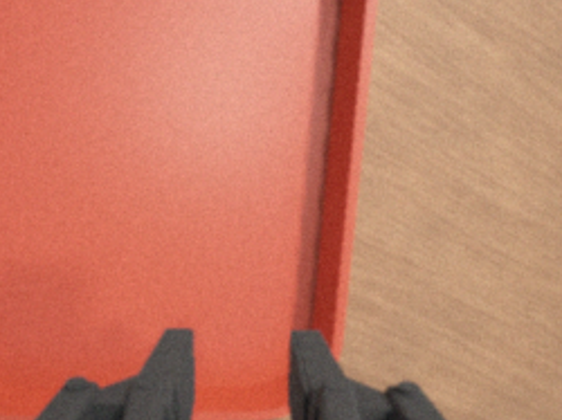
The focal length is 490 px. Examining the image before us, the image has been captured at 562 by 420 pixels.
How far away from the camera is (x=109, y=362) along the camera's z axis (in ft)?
0.868

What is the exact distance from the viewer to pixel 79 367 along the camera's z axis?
26.0 centimetres

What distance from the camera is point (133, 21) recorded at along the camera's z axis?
0.857 feet

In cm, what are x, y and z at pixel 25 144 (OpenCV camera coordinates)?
(-13.6, -3.3, 24.8)

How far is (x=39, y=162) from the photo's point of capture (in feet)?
0.822

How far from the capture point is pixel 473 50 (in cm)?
32.0

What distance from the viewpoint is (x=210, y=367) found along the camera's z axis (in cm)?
28.1

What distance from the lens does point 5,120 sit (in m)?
0.245

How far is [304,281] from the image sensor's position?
29.5cm
